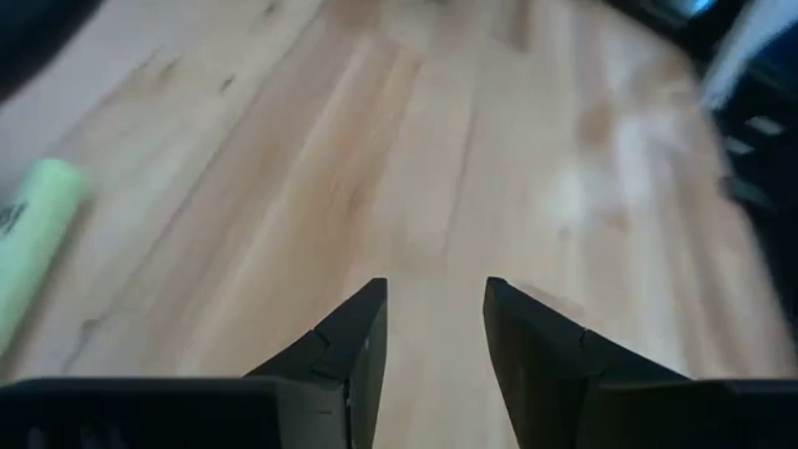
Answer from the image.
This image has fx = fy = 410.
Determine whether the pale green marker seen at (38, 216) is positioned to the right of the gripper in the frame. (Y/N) N
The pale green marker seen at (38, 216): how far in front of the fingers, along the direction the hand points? Around 0.043 meters
